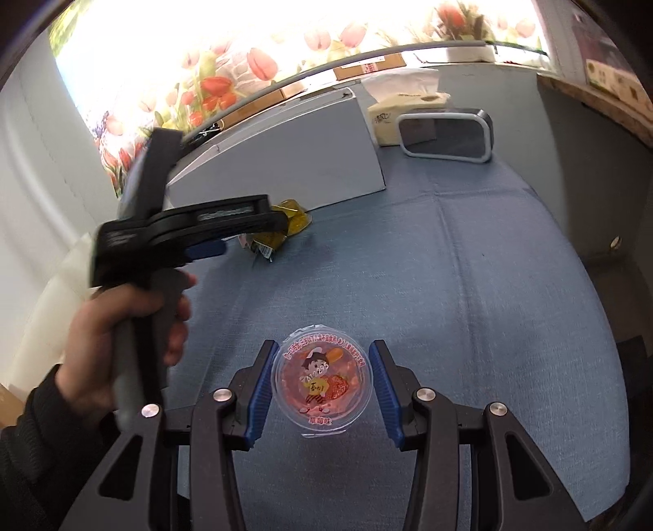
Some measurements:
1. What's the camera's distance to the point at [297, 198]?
Around 302mm
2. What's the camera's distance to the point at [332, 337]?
Around 111mm
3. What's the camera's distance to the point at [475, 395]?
Around 115mm
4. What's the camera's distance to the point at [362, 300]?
Around 192mm
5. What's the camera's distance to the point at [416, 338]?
Around 154mm
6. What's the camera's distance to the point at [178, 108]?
Around 480mm
